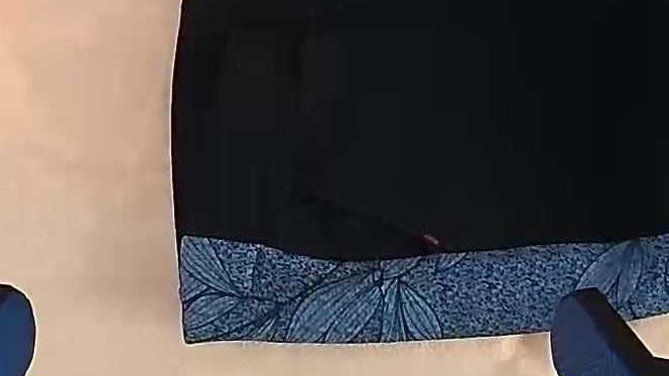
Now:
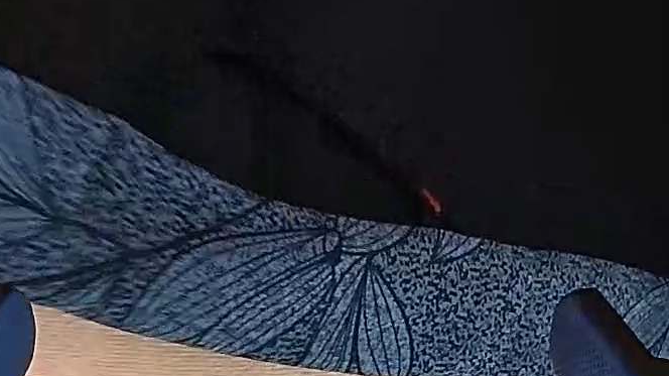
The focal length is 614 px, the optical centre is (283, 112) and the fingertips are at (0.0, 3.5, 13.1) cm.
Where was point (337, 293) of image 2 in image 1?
[386, 300]
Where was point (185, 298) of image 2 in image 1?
[311, 319]
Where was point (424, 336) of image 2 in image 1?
[443, 312]
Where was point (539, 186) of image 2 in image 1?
[497, 213]
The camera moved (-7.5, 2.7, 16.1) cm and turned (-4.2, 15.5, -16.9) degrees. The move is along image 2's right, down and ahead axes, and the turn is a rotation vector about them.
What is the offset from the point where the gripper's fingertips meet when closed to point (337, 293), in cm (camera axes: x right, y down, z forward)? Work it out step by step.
Same point in image 1: (386, 300)
Lens distortion: small
With the camera's turn undone = (386, 300) rotated by (4.2, -15.5, 16.9) degrees = (169, 250)
Disparity in x = 169 − 337 = -168 px
Pixels from centre = 169 − 283 = -114 px
Depth = (focal length × move right − pixels from centre × move ahead) ÷ disparity = (614 × (-7.5) − (-114) × 16.1) ÷ (-168) = (-4605 − (-1835.4)) ÷ (-168) = -2769.6 ÷ (-168) = 16.5 cm
Right of the camera ≈ 1.5 cm
Down from the camera ≈ 5.0 cm
From the fingertips = (right, down, depth) − fingertips = (1.5, 5.0, 16.5) − (0.0, 3.5, 13.1) = (1.5, 1.5, 3.4) cm
Would the fingertips close on that exact spot? no
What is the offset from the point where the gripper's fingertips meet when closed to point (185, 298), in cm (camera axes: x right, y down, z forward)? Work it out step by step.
Same point in image 1: (311, 319)
Lens distortion: small
With the camera's turn undone = (311, 319) rotated by (4.2, -15.5, 16.9) degrees = (89, 252)
Disparity in x = 89 − 185 = -96 px
Pixels from centre = 89 − 283 = -194 px
Depth = (focal length × move right − pixels from centre × move ahead) ÷ disparity = (614 × (-7.5) − (-194) × 16.1) ÷ (-96) = (-4605 − (-3123.4)) ÷ (-96) = -1481.6 ÷ (-96) = 15.4 cm
Right of the camera ≈ -2.5 cm
Down from the camera ≈ 4.9 cm
From the fingertips = (right, down, depth) − fingertips = (-2.5, 4.9, 15.4) − (0.0, 3.5, 13.1) = (-2.5, 1.4, 2.3) cm
Would the fingertips close on that exact spot? no
